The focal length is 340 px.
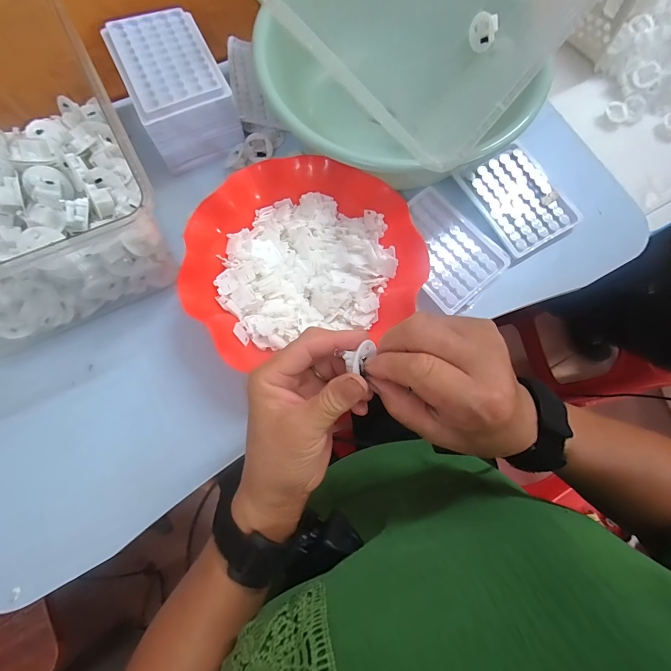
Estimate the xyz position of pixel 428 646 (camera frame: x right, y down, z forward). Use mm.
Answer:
(45, 150, 164)

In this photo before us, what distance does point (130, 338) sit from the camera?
0.373 meters

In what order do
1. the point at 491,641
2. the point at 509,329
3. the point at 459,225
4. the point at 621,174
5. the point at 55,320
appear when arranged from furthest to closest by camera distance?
1. the point at 509,329
2. the point at 621,174
3. the point at 459,225
4. the point at 55,320
5. the point at 491,641

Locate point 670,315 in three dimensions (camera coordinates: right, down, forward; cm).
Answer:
(53.8, -3.1, 54.7)

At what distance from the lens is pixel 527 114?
33.2 cm

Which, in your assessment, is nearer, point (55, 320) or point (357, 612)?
point (357, 612)

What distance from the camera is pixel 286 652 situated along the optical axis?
0.172 m

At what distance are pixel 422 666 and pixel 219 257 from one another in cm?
33.5

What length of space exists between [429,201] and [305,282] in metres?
0.175

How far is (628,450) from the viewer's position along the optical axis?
24.7cm

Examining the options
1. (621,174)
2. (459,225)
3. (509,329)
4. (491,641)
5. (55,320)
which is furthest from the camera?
(509,329)

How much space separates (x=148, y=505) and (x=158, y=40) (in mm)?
475

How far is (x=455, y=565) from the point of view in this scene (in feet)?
0.639

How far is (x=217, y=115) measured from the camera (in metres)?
0.370

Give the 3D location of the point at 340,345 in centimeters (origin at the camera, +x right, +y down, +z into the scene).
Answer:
(0.3, 0.7, 22.5)

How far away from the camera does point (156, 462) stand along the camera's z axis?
0.338 m

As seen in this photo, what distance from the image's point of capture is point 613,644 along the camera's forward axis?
149 millimetres

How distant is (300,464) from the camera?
0.211 m

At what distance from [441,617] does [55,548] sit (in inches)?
12.93

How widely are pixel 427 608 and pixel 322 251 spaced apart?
303mm

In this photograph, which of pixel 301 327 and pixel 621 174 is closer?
pixel 301 327

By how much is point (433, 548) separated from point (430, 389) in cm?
10.9

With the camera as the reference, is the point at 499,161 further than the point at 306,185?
Yes
